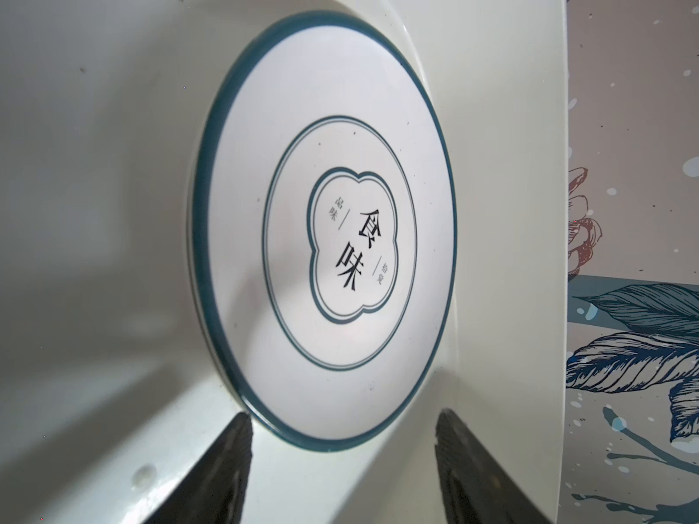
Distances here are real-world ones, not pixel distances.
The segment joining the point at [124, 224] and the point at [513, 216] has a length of 217 mm.
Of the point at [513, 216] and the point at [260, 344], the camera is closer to the point at [260, 344].
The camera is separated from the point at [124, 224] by 83 mm.
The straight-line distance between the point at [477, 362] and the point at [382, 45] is 224 mm.
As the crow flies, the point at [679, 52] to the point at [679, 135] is 94 mm.
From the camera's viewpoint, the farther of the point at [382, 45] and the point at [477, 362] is the point at [477, 362].
